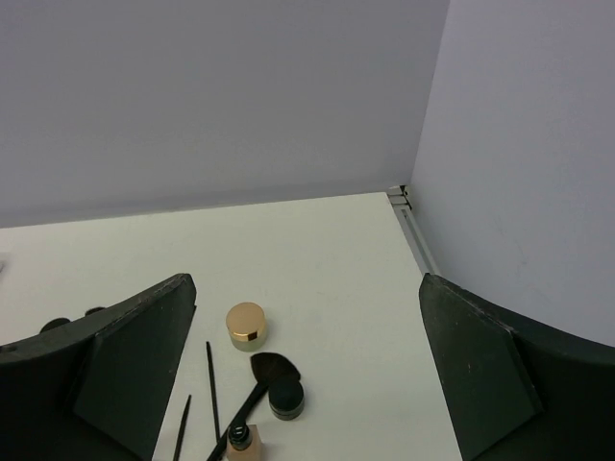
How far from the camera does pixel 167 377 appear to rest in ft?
0.404

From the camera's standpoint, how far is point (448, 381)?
0.386ft

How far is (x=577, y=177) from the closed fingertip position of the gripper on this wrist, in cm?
36.7

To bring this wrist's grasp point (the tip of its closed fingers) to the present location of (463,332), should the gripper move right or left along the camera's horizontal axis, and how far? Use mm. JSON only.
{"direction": "right", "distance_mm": 45}

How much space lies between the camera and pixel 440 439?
459mm

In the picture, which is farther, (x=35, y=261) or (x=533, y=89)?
(x=35, y=261)

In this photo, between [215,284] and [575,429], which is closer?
[575,429]

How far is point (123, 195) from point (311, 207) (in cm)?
38.0

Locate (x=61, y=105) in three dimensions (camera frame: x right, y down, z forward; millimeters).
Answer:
(-398, -204, 616)

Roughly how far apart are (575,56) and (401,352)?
1.341ft

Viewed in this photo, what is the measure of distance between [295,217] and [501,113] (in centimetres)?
39.8

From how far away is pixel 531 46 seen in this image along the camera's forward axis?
1.390 feet

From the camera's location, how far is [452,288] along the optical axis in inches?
4.68

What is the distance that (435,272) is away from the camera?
66.8cm

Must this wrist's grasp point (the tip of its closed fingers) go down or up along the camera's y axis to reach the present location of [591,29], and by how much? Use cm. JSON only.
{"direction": "up", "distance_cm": 20.7}

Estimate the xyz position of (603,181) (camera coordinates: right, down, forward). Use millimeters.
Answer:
(279, -45, 348)

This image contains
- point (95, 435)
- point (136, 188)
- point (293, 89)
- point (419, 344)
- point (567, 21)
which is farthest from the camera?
point (136, 188)

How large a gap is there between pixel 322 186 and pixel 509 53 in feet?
1.403

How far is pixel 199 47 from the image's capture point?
1.903ft

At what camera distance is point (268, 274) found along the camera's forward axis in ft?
2.123

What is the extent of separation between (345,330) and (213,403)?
21.0 cm

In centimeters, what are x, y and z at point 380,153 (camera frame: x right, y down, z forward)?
(15.3, -15.3, 76.4)

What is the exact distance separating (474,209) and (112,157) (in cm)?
63.3

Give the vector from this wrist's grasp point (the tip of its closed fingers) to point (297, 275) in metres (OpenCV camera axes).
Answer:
(-0.012, 0.058, 0.497)

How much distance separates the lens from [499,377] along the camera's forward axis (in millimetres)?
86

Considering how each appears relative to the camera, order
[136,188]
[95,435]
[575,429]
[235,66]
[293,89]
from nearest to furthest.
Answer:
[575,429]
[95,435]
[235,66]
[293,89]
[136,188]

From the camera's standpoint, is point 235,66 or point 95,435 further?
point 235,66
